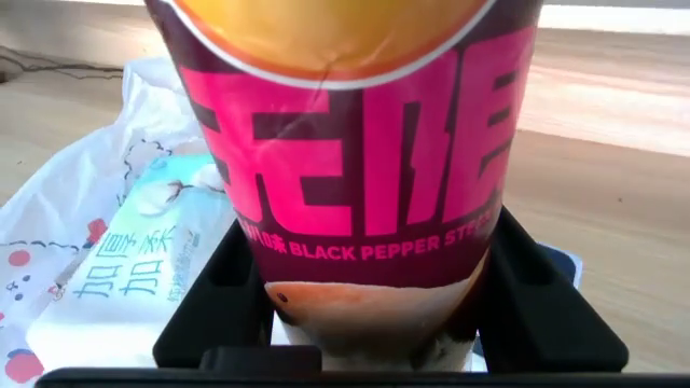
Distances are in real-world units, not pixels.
[request] Report the point-to-point distance between the spot at pixel (278, 245) and the spot at pixel (90, 186).
[reply] 12.7 inches
[request] Report the point-to-point distance between the spot at pixel (171, 170) and the spot at pixel (56, 298).
[reply] 5.4 inches
[request] Report the point-to-point distance between the spot at pixel (309, 352) and the spot at pixel (671, 44).
[reply] 18.8 inches
[request] Which of these is closer to the viewer: the spot at pixel (56, 298) or the spot at pixel (309, 352)?
[reply] the spot at pixel (309, 352)
[request] I'd like the distance from the camera to the spot at pixel (278, 245).
[reply] 2.7 inches
[request] What's the depth of the spot at pixel (90, 186) in this frame?
[reply] 12.2 inches
